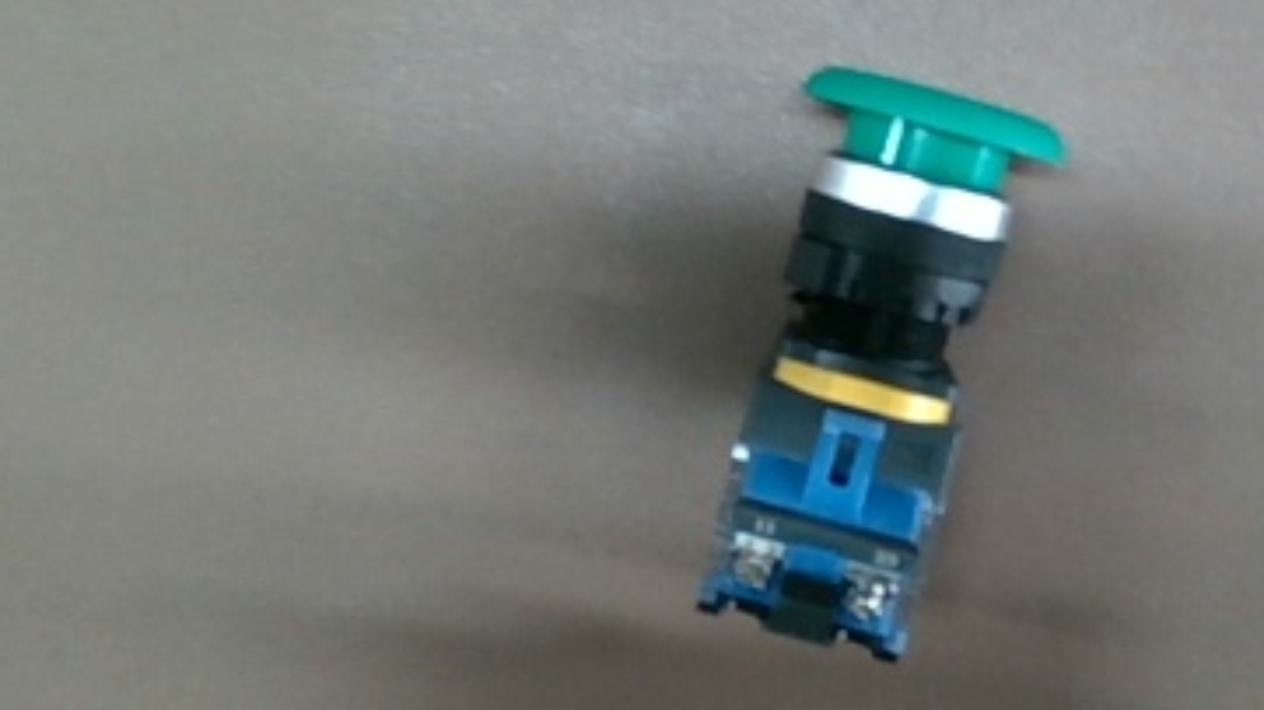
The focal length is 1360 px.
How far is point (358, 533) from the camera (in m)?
0.220
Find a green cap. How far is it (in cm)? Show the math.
Position in the image: (933, 134)
Endpoints: (918, 177), (943, 93)
Size in pixels = √((943 - 918)² + (177 - 93)²) = 88 px
Actual size ≈ 1.2 cm
Depth = focal length · actual size / size in pixels = 1360 · 1.2 / 88 = 18.5 cm
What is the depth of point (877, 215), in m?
0.182
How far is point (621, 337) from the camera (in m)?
0.217
